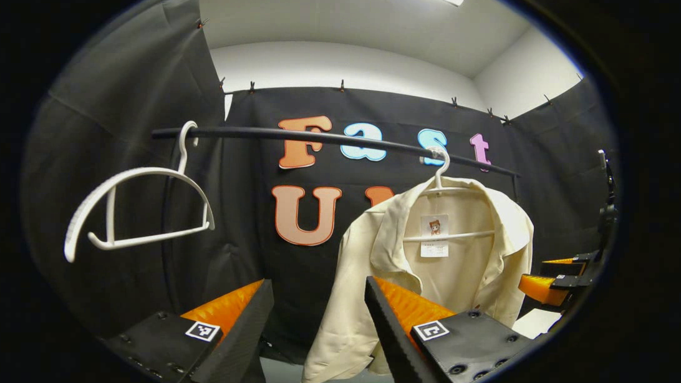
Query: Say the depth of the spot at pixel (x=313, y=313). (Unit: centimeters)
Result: 83.2 cm.
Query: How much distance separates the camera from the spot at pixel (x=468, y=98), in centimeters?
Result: 178.5 cm.
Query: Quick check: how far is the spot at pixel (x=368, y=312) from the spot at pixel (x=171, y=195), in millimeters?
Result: 415 mm.
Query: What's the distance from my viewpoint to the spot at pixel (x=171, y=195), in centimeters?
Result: 20.8 cm.
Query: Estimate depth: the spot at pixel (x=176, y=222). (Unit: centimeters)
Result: 50.3 cm.
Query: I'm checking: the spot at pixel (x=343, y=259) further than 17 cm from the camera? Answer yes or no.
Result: Yes.
